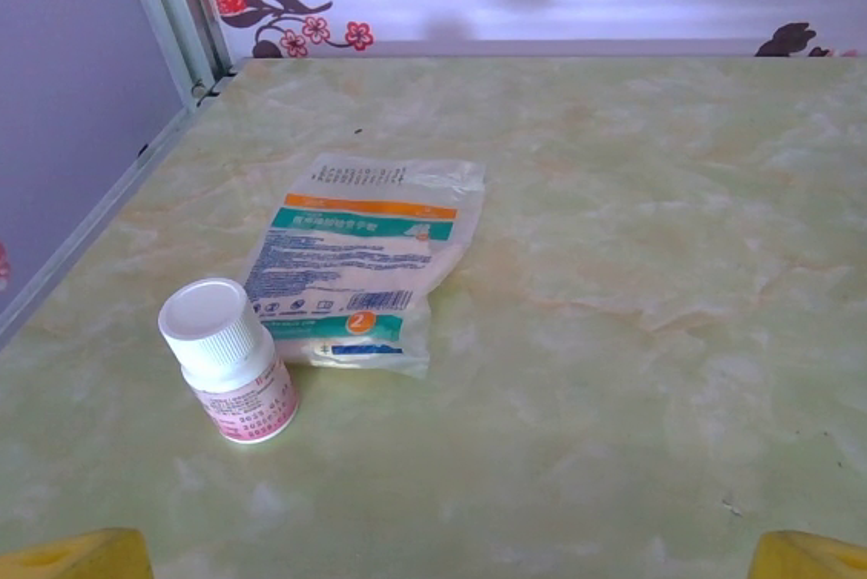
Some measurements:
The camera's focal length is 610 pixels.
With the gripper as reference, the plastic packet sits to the left.
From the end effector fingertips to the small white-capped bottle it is 0.100 meters.
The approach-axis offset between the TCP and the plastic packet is 0.158 meters.
